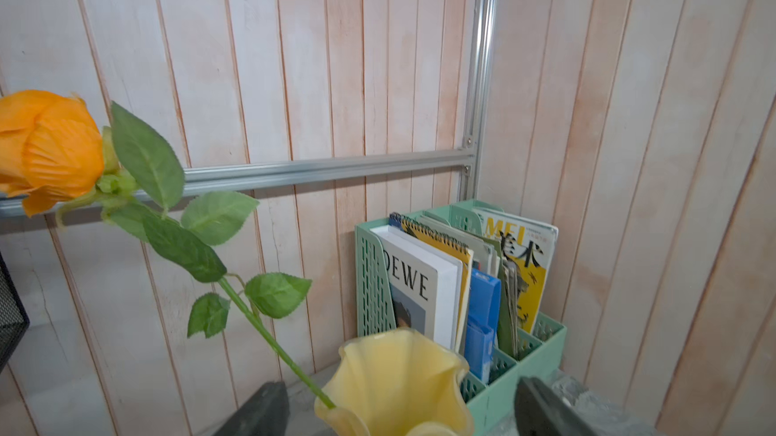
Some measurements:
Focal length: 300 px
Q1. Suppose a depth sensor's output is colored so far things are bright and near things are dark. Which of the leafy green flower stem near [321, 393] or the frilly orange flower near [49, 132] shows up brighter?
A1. The leafy green flower stem.

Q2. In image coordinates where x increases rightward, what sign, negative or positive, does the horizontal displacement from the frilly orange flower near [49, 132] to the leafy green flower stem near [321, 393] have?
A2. Positive.

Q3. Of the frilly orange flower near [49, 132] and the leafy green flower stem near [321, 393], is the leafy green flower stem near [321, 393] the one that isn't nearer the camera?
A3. Yes.

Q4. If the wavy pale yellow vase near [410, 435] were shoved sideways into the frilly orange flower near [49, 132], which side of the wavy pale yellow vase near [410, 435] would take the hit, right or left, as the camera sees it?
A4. Left.

